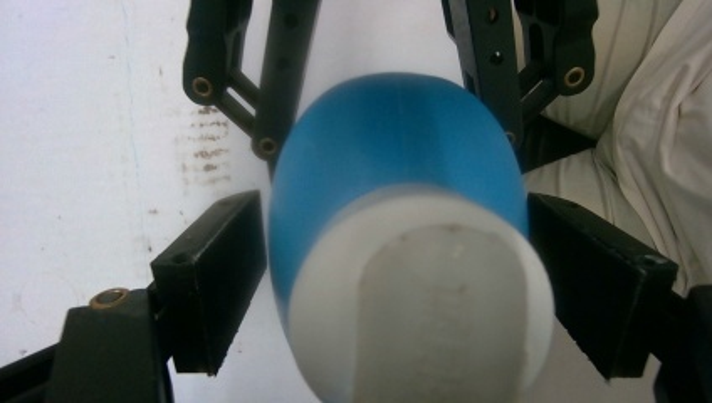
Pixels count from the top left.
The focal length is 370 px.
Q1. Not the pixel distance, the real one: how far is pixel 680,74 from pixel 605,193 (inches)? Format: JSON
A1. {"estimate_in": 5.3}

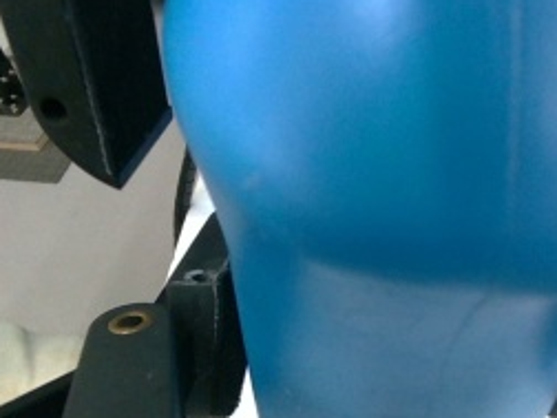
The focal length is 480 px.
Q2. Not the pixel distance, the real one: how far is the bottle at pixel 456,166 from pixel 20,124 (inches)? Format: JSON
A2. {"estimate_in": 64.9}

